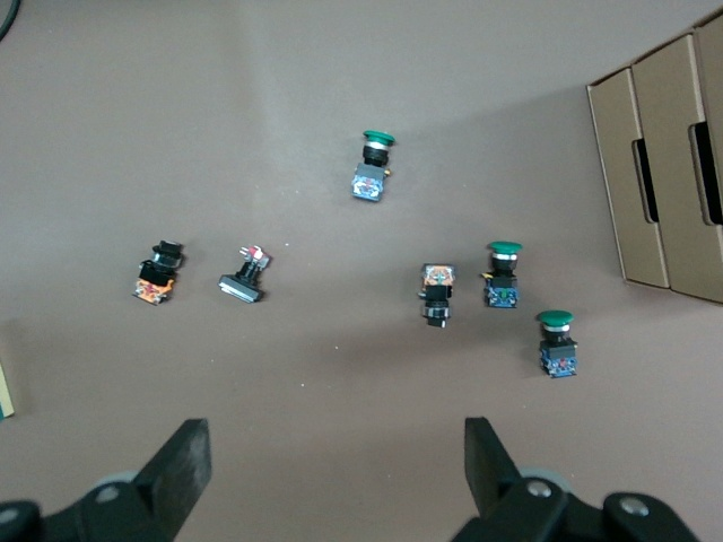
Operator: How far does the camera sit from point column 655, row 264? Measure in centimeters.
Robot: 46.6 cm
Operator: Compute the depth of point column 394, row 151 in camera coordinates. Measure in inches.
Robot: 20.8 in
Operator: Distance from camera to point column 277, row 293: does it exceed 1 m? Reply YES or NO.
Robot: NO
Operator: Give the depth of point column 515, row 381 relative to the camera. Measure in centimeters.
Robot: 56.2 cm
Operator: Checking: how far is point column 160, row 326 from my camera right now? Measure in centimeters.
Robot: 56.3 cm
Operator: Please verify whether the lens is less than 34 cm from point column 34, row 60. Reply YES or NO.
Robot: NO
